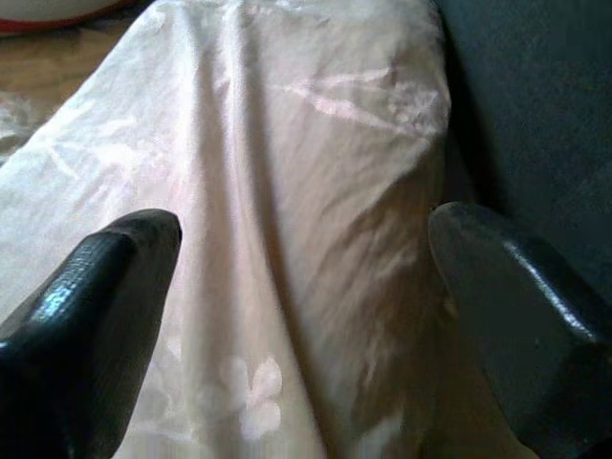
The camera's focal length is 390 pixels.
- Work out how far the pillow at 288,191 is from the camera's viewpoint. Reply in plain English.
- Maybe 18.9 cm.
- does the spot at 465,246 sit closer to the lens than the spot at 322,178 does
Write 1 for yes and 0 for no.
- 1
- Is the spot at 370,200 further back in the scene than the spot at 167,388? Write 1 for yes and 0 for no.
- 1
